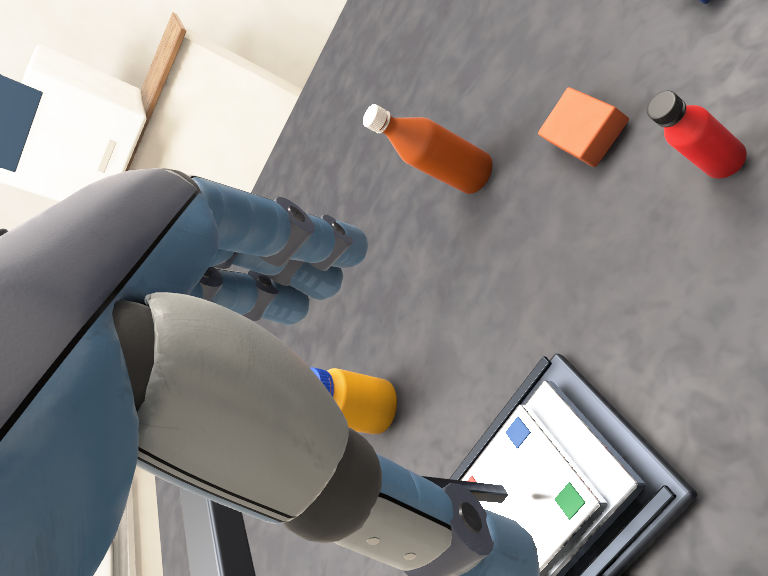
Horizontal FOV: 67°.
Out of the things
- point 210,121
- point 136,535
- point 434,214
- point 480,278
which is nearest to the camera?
point 480,278

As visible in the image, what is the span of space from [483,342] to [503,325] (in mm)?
34

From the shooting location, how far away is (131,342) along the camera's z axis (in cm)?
7.5

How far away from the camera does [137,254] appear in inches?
3.41

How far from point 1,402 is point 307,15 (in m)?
3.60

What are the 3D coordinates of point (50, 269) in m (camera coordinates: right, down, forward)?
(-0.041, -0.002, 0.072)

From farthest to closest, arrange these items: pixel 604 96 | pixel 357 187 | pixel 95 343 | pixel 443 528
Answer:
pixel 357 187 > pixel 604 96 > pixel 443 528 > pixel 95 343

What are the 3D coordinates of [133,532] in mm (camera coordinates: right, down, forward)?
(-862, 841, 1996)

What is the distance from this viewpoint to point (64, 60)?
250.0 centimetres

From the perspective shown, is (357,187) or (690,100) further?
(357,187)

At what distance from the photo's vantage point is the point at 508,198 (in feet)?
2.36

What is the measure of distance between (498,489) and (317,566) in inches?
16.88

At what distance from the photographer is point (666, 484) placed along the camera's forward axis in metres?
0.47

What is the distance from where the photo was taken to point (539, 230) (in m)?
0.66

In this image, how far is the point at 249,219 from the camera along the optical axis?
0.13 m

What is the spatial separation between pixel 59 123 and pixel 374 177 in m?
1.91

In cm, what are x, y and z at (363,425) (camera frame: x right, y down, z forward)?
(-2.7, 17.9, 75.6)

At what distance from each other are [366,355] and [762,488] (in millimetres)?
540

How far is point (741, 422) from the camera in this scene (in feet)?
1.47

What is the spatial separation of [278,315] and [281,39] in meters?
3.46

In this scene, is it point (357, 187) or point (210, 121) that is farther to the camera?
point (210, 121)

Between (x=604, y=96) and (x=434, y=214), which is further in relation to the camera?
(x=434, y=214)

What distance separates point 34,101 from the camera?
224.9cm
